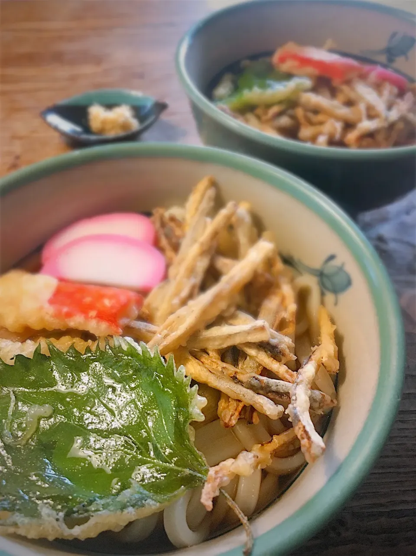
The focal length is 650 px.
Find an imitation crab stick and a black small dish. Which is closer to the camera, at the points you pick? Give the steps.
Imitation crab stick: pixel (329, 66), depth: about 42.5 cm
Black small dish: pixel (108, 99), depth: about 47.3 cm
Depths: 42.5 < 47.3
Answer: imitation crab stick
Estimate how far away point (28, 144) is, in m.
0.459
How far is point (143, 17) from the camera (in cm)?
60.0
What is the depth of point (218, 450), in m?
0.293
